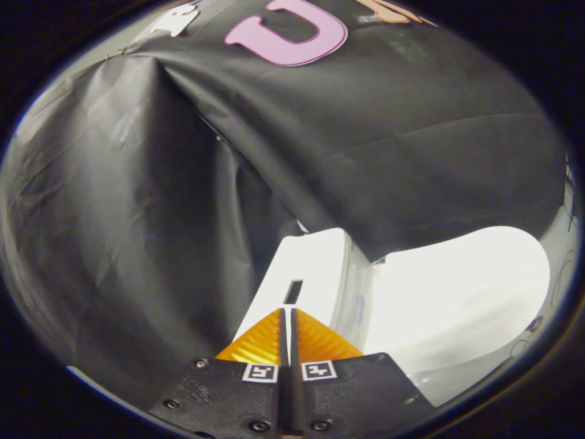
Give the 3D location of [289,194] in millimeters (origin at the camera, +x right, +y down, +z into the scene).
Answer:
(-7, -62, 415)

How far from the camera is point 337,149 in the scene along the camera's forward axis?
0.338 m

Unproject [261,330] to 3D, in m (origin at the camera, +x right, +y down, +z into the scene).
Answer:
(-0.019, 0.077, 0.099)

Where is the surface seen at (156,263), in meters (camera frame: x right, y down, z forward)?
(-0.232, 0.083, 0.267)

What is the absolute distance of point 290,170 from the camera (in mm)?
385

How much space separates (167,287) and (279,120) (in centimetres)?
40.2

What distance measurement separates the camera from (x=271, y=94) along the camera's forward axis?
0.295 meters

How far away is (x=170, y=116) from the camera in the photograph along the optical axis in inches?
10.66

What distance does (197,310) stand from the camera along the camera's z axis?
295 millimetres

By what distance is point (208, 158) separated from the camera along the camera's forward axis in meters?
0.342

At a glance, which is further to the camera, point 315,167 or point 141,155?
point 315,167

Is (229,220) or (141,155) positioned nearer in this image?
(141,155)

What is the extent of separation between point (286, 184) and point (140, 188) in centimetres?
28.8

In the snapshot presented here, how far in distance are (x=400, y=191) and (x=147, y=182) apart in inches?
18.62

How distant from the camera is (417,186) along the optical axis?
33.0cm

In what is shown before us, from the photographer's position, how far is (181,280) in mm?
291

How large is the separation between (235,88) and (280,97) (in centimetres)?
9.6

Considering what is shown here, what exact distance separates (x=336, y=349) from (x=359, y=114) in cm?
36.3

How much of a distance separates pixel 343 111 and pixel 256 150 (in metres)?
0.187

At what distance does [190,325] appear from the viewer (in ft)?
0.907
